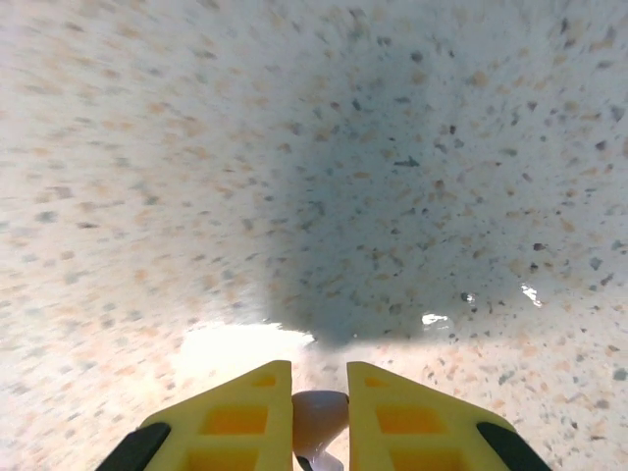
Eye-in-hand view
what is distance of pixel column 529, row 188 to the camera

Roughly 8.7cm.

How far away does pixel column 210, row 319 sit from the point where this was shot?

Roughly 10.9cm.

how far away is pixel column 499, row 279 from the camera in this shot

Roughly 9.5cm.

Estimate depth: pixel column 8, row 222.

Roughly 10.6cm.

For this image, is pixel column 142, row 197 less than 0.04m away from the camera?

No.

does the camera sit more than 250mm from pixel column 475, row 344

No.

